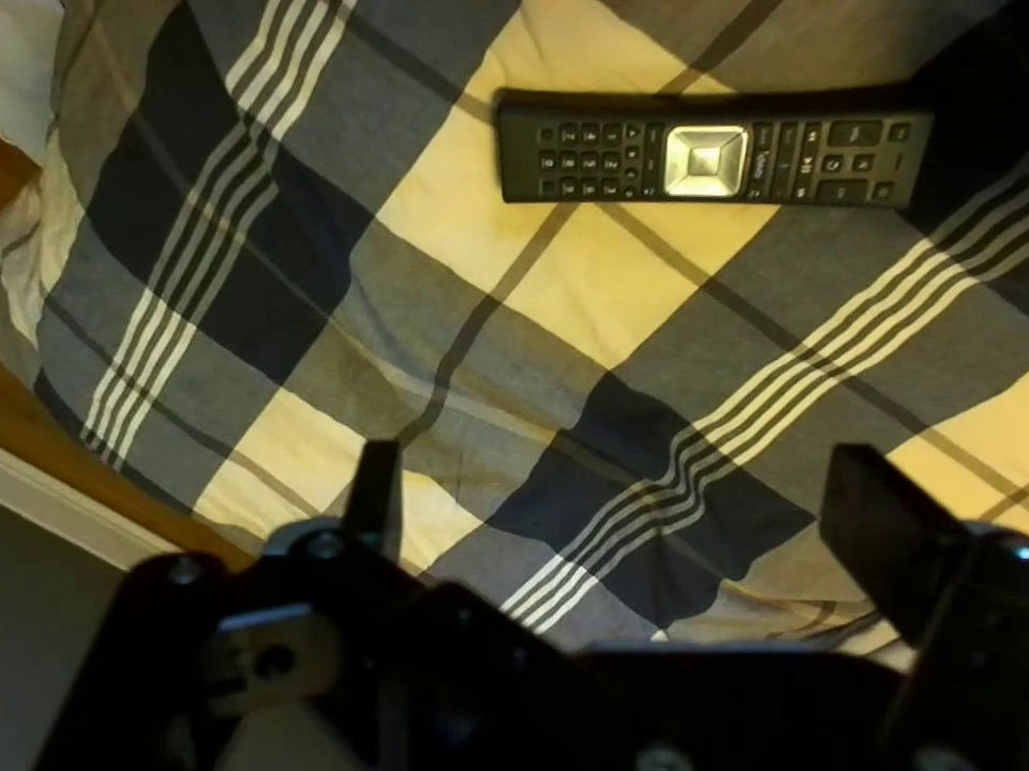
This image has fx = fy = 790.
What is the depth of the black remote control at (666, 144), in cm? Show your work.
Physical span: about 18.1 cm
Opposite edges: (498, 142), (925, 148)
Apparent span = sqrt((925 - 498)^2 + (148 - 142)^2) = 427 px
Depth = focal length * physical span / apparent span = 790 * 18.1 / 427 = 33.5 cm
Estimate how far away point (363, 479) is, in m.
0.140
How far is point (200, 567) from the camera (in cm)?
10.9
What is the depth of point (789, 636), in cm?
54.7
